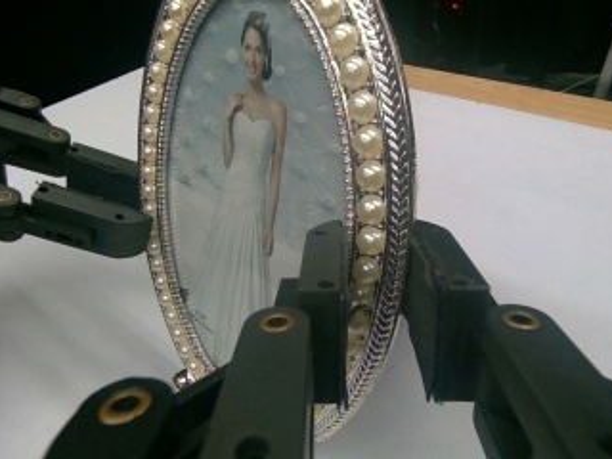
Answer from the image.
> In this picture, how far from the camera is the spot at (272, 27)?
11.2 cm.
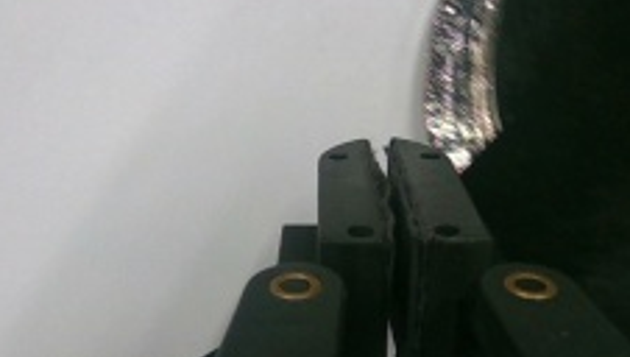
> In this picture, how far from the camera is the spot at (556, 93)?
14.0 cm.
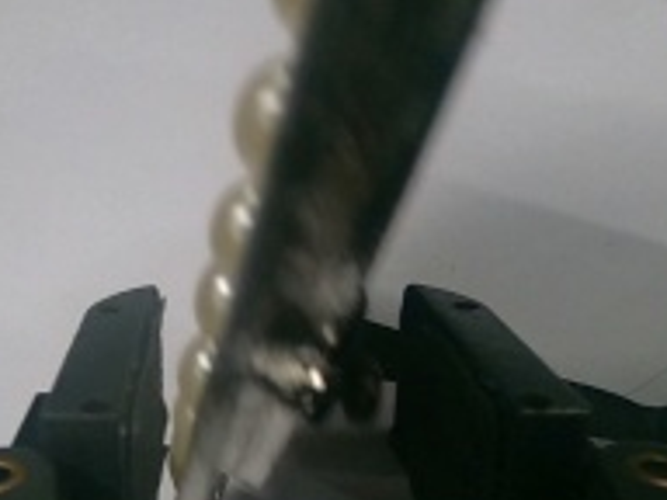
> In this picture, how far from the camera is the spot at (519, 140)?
21.0 cm.
